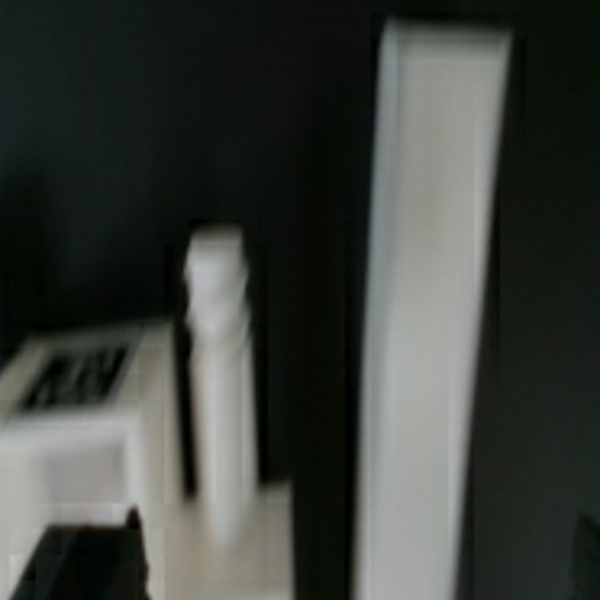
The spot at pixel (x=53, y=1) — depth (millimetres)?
127

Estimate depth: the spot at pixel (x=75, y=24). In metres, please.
0.128

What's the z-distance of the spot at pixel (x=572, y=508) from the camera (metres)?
0.158

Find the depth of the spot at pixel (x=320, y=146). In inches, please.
5.3

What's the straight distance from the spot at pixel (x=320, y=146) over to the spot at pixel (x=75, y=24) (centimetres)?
6.3

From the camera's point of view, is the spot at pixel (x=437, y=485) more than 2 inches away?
yes

